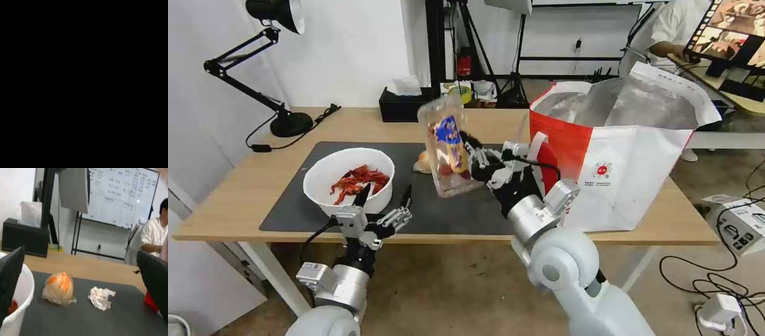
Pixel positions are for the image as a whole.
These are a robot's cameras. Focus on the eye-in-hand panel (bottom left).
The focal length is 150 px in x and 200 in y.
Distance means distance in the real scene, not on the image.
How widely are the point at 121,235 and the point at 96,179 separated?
1180 millimetres

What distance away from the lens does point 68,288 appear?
15.50 inches

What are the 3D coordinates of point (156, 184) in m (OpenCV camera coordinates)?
(1.523, -1.075, 3.265)

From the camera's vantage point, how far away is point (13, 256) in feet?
0.32

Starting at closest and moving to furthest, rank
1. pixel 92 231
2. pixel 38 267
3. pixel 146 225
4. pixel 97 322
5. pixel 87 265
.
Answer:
1. pixel 97 322
2. pixel 38 267
3. pixel 87 265
4. pixel 146 225
5. pixel 92 231

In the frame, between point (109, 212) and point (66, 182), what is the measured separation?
59.36 inches

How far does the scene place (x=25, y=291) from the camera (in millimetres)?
261

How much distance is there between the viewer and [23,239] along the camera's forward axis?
1.974 feet

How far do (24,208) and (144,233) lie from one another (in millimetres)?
1988

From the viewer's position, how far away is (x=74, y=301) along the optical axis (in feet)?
1.36

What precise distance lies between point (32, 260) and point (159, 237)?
84.65 inches

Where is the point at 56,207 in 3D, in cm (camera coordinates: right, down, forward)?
(-54.1, -66.6, 286.7)

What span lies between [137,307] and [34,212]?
0.49 metres

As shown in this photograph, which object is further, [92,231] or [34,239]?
[92,231]

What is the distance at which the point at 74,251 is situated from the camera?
10.333 feet

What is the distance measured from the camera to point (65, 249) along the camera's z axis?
317.0cm

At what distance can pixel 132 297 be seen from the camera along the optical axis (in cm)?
55.7

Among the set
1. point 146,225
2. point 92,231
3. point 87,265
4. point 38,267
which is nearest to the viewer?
point 38,267

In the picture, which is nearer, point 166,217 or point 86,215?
point 166,217

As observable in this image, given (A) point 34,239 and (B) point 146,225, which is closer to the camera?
(A) point 34,239

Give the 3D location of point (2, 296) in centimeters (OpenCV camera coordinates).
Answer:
(-5.0, 2.0, 8.4)

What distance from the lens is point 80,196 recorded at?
182.1 cm

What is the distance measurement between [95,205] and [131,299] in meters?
2.64
